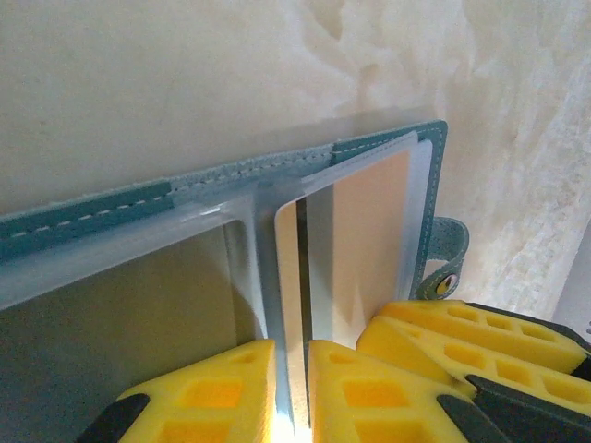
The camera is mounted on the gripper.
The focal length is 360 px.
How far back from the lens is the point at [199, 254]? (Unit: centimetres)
Close to 7.2 centimetres.
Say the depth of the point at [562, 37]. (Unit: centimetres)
Its depth is about 19.8 centimetres.
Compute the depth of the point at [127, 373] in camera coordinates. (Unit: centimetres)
Roughly 6.9 centimetres from the viewpoint.
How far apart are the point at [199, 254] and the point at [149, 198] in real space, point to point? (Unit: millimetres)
14 millimetres
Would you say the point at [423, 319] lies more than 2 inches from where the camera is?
yes
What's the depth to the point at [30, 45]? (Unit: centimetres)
5.2 centimetres or so.
